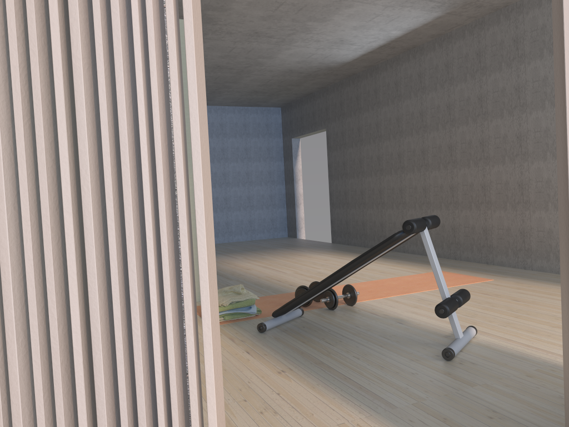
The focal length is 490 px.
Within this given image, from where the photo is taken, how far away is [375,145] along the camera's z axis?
24.5 feet

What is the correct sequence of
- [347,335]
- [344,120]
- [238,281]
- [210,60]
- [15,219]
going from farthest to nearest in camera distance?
[344,120] > [210,60] > [238,281] > [347,335] > [15,219]

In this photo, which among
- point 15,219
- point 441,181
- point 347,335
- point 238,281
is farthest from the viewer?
point 441,181

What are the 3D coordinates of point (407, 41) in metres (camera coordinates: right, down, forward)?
(1.55, -2.17, 6.24)

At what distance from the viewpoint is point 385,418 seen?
199 centimetres

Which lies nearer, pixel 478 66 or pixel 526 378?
pixel 526 378

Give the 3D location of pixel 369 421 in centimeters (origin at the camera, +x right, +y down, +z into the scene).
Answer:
(34, 83, 197)

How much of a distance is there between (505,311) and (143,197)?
334cm

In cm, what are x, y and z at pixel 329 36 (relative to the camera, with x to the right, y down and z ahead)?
(53, -210, 587)

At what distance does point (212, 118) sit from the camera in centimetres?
988

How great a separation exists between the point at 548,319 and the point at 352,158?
512 centimetres

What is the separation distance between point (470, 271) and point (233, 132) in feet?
20.1

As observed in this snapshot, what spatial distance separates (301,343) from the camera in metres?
3.05

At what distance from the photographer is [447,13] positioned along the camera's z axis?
5274mm

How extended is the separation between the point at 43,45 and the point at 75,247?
0.31m

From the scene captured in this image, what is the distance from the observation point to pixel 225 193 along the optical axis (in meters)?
10.0

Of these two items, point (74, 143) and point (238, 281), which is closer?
point (74, 143)

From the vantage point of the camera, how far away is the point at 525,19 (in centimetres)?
497

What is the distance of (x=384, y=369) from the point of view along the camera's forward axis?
8.31ft

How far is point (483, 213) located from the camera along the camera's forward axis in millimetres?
5641

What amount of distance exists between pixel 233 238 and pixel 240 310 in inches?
255

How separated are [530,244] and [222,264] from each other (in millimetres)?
3811

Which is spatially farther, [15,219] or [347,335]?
[347,335]
